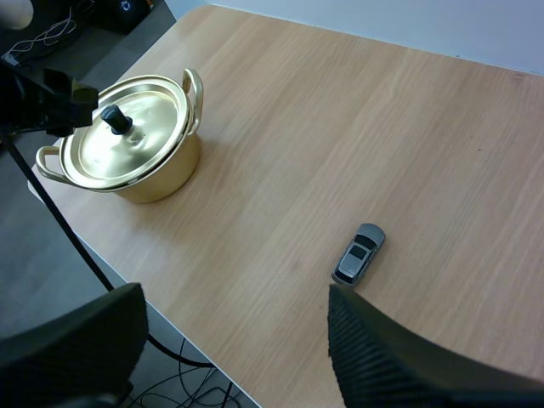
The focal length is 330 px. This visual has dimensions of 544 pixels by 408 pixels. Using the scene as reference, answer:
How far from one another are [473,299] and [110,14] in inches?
99.98

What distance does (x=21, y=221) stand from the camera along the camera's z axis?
5.158 ft

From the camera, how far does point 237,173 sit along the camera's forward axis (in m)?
0.41

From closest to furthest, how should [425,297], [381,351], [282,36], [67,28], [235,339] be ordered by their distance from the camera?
[381,351] < [425,297] < [235,339] < [282,36] < [67,28]

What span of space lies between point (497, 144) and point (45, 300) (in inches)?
62.42

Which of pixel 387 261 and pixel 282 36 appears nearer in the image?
pixel 387 261

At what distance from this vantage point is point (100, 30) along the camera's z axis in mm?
2261

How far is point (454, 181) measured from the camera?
335 mm

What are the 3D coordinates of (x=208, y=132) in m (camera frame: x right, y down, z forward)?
(-0.091, -0.104, 0.456)

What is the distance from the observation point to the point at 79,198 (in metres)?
0.46

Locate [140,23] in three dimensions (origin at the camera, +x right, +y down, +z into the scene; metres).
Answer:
(-0.881, -1.216, 2.153)

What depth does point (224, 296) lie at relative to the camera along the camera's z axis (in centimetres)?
34.2

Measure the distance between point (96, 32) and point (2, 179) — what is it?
1.20 meters

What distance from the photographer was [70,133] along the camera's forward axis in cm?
30.6

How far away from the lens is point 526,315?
267 millimetres

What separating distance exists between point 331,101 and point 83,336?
0.40 metres

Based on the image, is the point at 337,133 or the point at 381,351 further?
the point at 337,133
